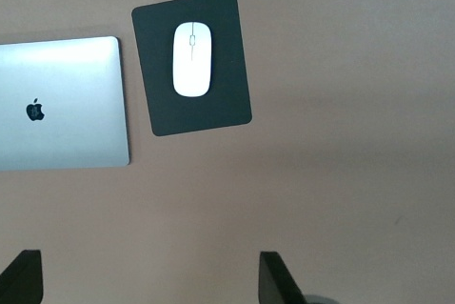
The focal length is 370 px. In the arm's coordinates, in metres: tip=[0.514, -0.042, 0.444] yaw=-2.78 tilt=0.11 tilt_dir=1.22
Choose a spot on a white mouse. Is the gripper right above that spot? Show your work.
White mouse: pixel (191, 58)
Going straight down, the gripper lands at: (187, 121)
Offset right in the image ≈ 0.008 m
Offset up in the image ≈ 0.101 m
Image right, in the arm's axes = (cos(yaw), sin(yaw)) = (cos(-2.78), sin(-2.78)) = (-0.935, -0.354)
Image up, in the arm's axes = (-sin(yaw), cos(yaw)) = (0.354, -0.935)
Move = offset right × image right + offset up × image up = 0.008 × (-0.935, -0.354) + 0.101 × (0.354, -0.935) = (0.028, -0.097) m
Target = tip + move = (0.514, -0.042) + (0.028, -0.097) = (0.542, -0.139) m
Distance to move = √(0.028² + (-0.097)²) = 0.101 m
Lined up (within 0.02 m)? 0.101 ≥ 0.02, so no
